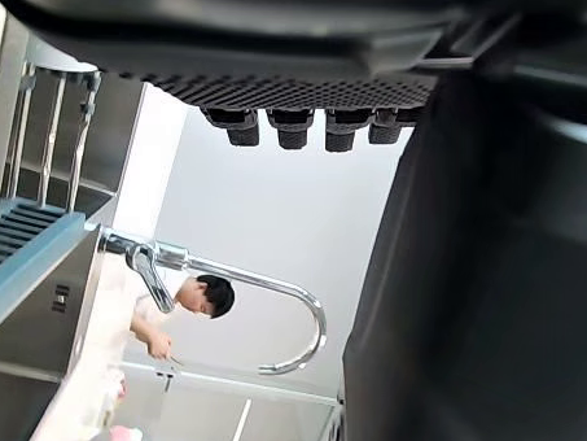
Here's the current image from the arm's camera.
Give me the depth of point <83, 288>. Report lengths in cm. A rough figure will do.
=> That's 59 centimetres.
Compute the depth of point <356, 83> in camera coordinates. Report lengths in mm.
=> It's 64 millimetres away.
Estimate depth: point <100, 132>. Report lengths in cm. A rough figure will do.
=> I'd estimate 56 centimetres.
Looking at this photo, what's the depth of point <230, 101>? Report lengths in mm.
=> Its depth is about 96 millimetres.
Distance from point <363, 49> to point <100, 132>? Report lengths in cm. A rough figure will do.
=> I'd say 59 centimetres.
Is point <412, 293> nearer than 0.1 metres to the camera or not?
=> yes
